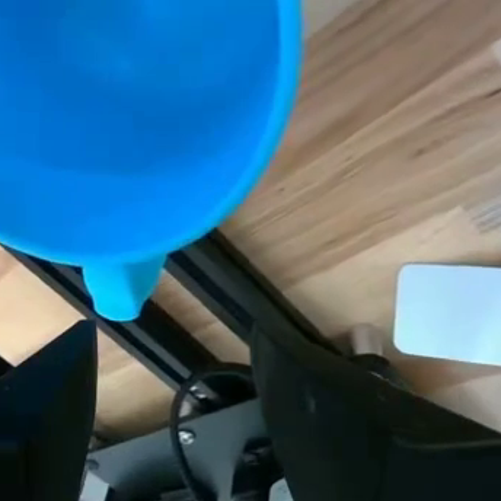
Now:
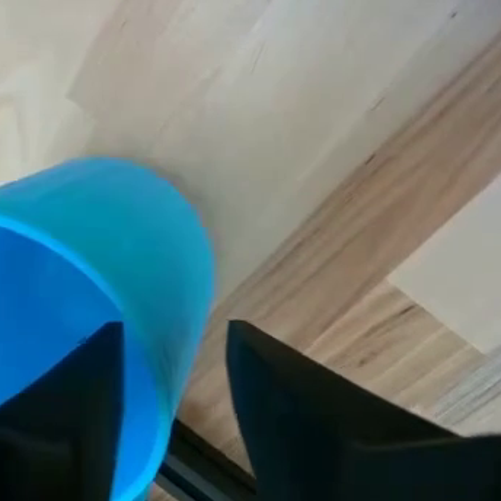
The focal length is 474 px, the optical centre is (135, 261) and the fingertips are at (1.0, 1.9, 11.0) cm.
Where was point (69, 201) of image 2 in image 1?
out of view
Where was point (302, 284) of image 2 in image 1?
[386, 43]
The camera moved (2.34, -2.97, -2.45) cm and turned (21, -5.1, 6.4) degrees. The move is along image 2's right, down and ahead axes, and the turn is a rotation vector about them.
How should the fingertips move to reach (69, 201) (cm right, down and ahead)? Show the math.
Match in image 1: out of view, so can't triangulate
Depth by eye: about 10.8 cm
Right of the camera = (x - centre x) * depth / focal length = (69 - 135) * 10.8 / 474 = -1.5 cm
Down from the camera = (y - centre y) * depth / focal length = (201 - 261) * 10.8 / 474 = -1.4 cm
Offset = (right, down, depth) - fingertips = (-1.5, -1.4, 10.8) - (1.0, 1.9, 11.0) = (-2.5, -3.3, -0.2) cm
Is that point where the fingertips would close? no
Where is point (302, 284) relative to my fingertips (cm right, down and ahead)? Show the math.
Match in image 1: (386, 43)
Lens distortion: small
Without the rotation = (386, 43) rotated by (-21, 5.1, -6.4) degrees = (398, 198)
Disparity in x = 398 - 302 = 96 px
Pixels from centre = 398 - 135 = 263 px
Depth = (focal length * move right - pixels from centre * move ahead) / disparity = (474 * 2.34 - 263 * (-2.45)) / 96 = (1109.16 - (-644.35)) / 96 = 1753.51 / 96 = 18.3 cm
Right of the camera = (x - centre x) * depth / focal length = (302 - 135) * 18.3 / 474 = 6.4 cm
Down from the camera = (y - centre y) * depth / focal length = (284 - 261) * 18.3 / 474 = 0.9 cm
Offset = (right, down, depth) - fingertips = (6.4, 0.9, 18.3) - (1.0, 1.9, 11.0) = (5.4, -1.0, 7.3) cm
Is that point where the fingertips would close? no
